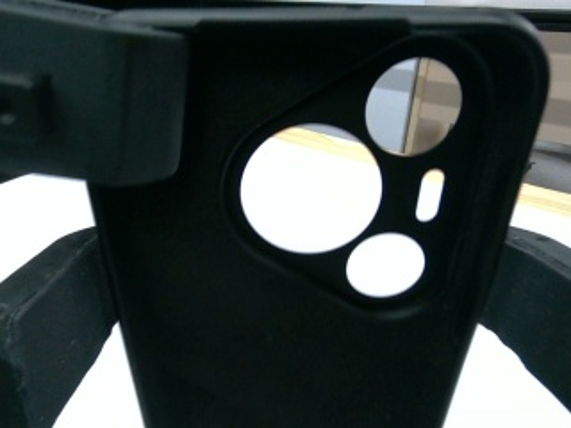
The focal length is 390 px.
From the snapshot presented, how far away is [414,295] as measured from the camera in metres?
0.08

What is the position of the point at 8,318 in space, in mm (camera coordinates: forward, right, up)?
(66, -50, -19)

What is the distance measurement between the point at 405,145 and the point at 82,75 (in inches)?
62.58

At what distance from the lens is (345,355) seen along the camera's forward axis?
80 mm

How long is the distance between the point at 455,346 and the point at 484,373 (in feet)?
0.58

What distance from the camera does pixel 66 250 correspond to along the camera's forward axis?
0.291 ft

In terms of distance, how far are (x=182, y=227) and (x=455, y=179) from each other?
0.05 meters

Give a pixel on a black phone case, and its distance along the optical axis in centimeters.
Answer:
(306, 268), 7.6 centimeters

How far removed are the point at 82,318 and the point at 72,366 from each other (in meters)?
0.01

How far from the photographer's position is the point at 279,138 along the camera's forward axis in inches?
20.58

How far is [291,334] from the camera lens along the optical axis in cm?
7.7

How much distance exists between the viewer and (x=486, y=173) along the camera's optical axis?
6.5 centimetres

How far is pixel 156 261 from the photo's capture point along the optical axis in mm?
70

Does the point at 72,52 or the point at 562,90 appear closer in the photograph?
the point at 72,52

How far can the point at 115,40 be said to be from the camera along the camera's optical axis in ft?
0.14

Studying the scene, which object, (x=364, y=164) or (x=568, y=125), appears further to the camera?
(x=568, y=125)

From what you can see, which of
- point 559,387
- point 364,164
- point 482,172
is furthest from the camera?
point 364,164

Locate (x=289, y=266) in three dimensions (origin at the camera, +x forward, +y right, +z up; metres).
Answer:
(0.074, 0.001, -0.010)
